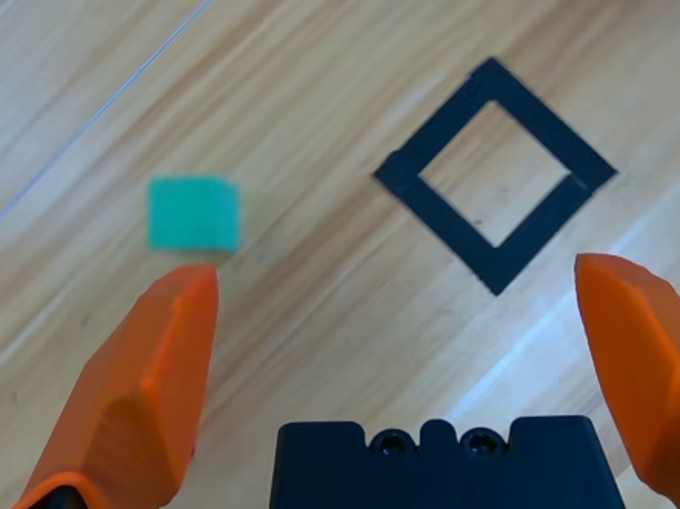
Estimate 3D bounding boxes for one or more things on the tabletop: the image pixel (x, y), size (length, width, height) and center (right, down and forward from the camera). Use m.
1. green cube: [185, 212]; [0.042, 0.038, 0.041]; [-0.081, -0.021, 0.354] m

